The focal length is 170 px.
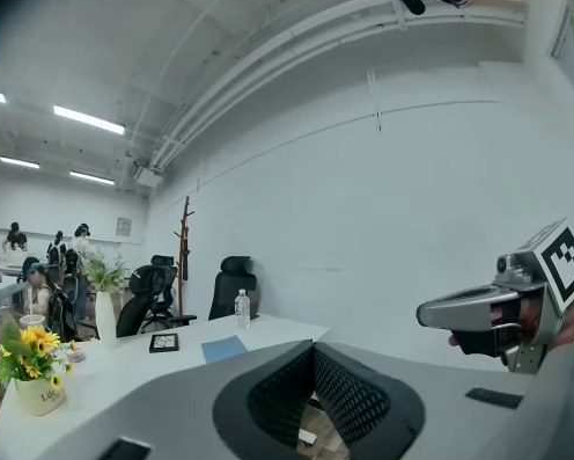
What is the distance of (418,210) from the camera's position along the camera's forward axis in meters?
0.771

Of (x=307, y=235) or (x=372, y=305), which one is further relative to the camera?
(x=307, y=235)

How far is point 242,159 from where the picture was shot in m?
1.880

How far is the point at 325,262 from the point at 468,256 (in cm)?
80.5

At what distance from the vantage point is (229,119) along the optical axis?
2.364 meters

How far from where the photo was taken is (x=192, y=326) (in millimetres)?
755

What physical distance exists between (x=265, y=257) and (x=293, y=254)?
28.0cm

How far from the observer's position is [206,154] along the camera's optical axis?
101.73 inches

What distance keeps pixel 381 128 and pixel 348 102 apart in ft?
1.336

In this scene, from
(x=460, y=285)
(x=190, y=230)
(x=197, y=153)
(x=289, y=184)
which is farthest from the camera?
(x=197, y=153)

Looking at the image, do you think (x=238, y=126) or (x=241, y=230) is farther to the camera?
(x=238, y=126)

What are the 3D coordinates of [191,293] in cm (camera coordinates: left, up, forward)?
(133.2, -83.5, 219.2)

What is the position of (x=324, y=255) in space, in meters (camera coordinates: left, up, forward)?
(-0.236, -0.160, 1.071)

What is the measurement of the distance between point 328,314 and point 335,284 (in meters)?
0.200

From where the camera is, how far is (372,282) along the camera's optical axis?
0.854 metres

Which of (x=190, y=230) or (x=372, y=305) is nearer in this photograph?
(x=372, y=305)

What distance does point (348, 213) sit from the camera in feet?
3.349

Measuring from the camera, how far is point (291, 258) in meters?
1.230

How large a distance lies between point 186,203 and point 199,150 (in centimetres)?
168.1

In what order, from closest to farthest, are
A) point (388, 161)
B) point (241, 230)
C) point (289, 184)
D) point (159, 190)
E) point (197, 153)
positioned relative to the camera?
1. point (388, 161)
2. point (289, 184)
3. point (241, 230)
4. point (197, 153)
5. point (159, 190)

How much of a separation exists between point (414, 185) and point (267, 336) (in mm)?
1087

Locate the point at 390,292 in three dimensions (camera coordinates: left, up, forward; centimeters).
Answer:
(-54.6, -32.8, 77.9)

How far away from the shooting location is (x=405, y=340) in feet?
2.190
